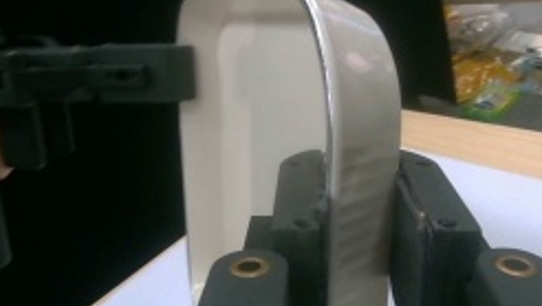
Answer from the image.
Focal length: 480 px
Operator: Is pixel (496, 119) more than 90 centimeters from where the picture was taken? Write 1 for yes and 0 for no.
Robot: 1
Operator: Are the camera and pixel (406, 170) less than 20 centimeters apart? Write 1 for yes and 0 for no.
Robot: 1
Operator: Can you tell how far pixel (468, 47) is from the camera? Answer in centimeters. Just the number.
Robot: 221.0
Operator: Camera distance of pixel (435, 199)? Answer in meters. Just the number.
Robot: 0.080
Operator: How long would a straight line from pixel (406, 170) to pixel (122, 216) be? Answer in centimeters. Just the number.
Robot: 92.7
